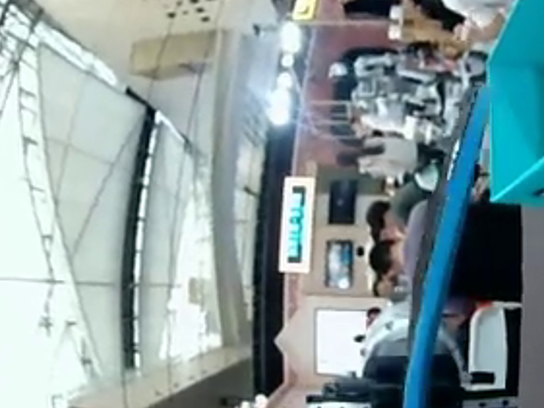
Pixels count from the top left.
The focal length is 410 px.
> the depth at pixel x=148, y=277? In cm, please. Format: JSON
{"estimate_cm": 650.9}
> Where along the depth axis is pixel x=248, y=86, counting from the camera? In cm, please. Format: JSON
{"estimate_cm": 705.2}
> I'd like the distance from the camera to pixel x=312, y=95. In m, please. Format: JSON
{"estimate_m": 6.848}
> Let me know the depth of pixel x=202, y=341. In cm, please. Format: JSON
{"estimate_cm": 724.2}
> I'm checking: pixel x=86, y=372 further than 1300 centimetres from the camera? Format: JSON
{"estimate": false}
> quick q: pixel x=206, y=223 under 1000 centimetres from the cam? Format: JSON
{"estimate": true}
